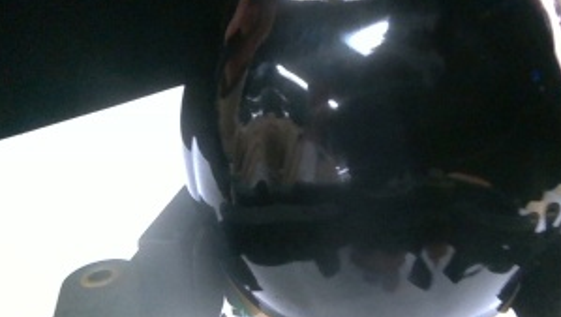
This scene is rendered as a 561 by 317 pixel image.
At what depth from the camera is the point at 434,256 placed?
0.058 metres

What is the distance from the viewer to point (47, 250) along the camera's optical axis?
0.276 m

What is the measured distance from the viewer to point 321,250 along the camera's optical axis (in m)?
0.059

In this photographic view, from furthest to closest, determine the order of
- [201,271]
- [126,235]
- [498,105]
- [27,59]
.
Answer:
[27,59] → [126,235] → [201,271] → [498,105]

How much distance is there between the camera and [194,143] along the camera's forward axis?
2.69 inches

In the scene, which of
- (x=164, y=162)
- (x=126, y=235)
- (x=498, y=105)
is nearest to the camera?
(x=498, y=105)

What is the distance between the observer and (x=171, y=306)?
72mm

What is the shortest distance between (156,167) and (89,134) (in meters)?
0.107

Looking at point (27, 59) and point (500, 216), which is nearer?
point (500, 216)

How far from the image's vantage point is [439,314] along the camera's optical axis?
0.064m

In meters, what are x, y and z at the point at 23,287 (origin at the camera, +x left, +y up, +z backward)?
(0.148, -0.075, -0.249)

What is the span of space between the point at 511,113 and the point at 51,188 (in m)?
0.354

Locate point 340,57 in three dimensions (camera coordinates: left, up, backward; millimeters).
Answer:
(-8, 13, -53)

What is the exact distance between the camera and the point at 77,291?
0.207 feet

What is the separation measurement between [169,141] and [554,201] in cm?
36.3

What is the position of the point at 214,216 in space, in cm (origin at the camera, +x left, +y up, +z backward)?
(1.1, -1.0, -7.1)

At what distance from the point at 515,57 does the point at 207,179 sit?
0.049 metres

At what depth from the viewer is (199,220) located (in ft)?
0.251

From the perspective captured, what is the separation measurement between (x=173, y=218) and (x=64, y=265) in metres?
0.223

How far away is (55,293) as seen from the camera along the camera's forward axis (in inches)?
9.58

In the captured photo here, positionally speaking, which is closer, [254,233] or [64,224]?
[254,233]
